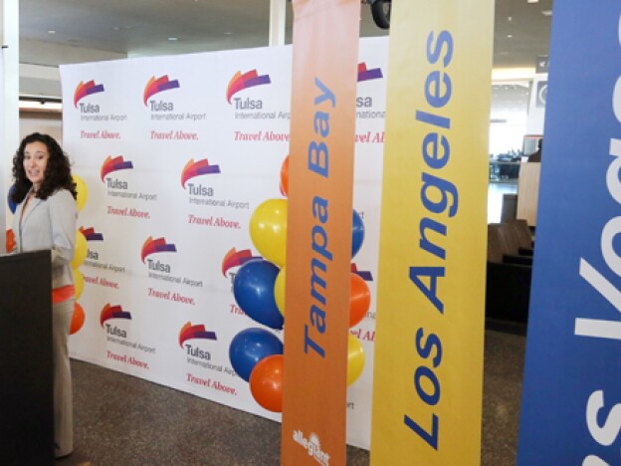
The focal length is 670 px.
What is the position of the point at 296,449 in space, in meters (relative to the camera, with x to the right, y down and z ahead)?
(-0.05, 0.73, 2.27)

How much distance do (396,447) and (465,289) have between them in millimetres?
490

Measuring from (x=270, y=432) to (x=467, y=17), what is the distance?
8.96 feet

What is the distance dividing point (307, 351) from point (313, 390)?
12 centimetres

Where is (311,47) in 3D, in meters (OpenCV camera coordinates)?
(0.00, -0.57, 2.06)

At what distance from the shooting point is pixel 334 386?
2.03m

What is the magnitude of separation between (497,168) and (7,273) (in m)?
17.7

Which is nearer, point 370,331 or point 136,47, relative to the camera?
point 370,331

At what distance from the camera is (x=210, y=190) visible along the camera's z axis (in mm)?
3941

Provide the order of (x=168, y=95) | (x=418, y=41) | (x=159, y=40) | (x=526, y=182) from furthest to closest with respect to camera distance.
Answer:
1. (x=159, y=40)
2. (x=526, y=182)
3. (x=168, y=95)
4. (x=418, y=41)

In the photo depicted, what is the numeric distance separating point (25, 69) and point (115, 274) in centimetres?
924

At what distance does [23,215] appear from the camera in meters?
3.06

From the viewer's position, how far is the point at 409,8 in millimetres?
1593

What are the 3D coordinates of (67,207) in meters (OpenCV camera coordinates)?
(-1.12, -0.12, 3.03)

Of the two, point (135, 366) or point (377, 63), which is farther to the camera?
point (135, 366)

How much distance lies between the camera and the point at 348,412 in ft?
11.6

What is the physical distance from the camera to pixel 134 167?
4.31 m

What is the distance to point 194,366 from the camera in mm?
4127

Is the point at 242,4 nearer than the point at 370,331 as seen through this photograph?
No

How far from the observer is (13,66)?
415 centimetres

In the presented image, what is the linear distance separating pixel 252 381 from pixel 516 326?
11.6 feet

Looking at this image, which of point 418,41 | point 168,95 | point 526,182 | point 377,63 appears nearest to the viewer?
point 418,41

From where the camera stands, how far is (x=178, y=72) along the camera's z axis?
4010 millimetres
